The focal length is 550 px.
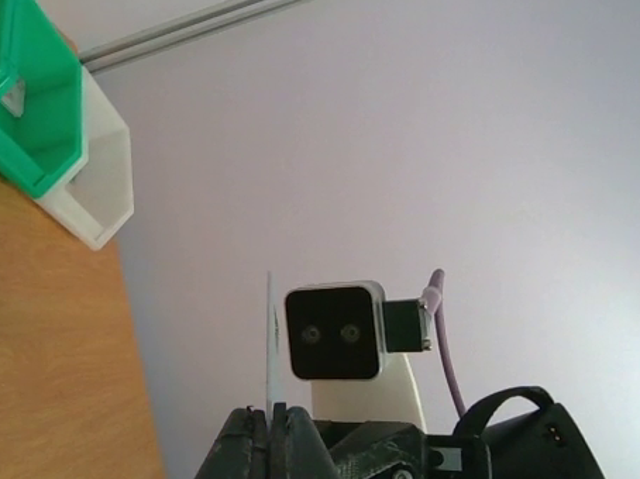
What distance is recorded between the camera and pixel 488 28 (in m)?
0.813

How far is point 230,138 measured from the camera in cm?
82.7

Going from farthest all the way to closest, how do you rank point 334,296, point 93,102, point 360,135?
point 360,135 > point 93,102 > point 334,296

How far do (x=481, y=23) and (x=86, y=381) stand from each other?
2.344 ft

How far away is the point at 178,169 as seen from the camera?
2.705 feet

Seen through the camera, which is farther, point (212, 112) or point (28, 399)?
point (212, 112)

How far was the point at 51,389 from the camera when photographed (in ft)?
1.715

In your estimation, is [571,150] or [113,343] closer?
[113,343]

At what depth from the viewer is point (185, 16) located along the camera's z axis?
0.839 metres

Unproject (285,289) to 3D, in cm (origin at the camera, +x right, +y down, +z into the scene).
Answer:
(-5.0, 7.1, 78.2)

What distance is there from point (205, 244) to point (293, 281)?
0.466 ft

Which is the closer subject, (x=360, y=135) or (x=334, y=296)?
(x=334, y=296)

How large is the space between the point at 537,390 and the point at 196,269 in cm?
57.6

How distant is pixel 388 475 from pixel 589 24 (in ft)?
2.587

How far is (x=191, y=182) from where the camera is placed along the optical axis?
819mm

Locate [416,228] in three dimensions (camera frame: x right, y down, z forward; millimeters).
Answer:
(132, -15, 781)

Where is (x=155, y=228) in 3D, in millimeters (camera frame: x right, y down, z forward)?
(-247, -16, 809)

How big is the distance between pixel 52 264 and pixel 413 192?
48.1cm

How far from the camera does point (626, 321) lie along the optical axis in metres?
0.735

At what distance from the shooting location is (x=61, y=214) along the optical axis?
22.85 inches

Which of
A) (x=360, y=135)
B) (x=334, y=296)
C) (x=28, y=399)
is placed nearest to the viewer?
(x=334, y=296)

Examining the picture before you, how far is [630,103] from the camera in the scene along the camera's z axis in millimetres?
774

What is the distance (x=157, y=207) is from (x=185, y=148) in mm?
101
